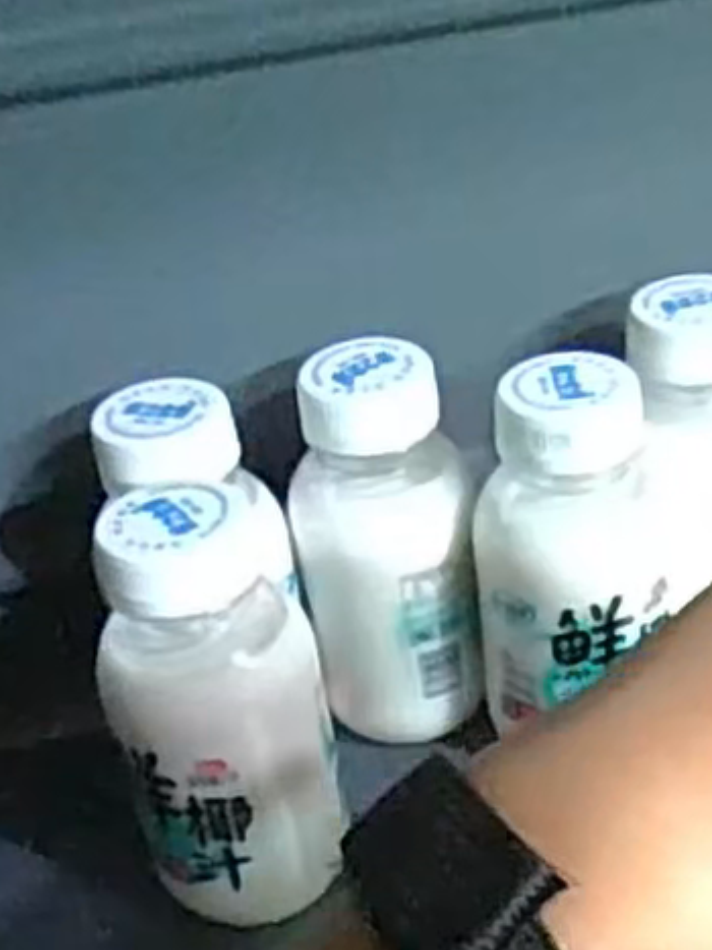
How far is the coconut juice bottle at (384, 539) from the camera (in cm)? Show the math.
Edges: (369, 337), (391, 743)
True size ≈ 12.3 cm
Apparent size = √((391 − 369)² + (743 − 337)²) = 407 px
Focal length ≈ 1430 px
Distance from the camera = focal length × true size / apparent size = 1430 × 12.3 / 407 = 43.2 cm
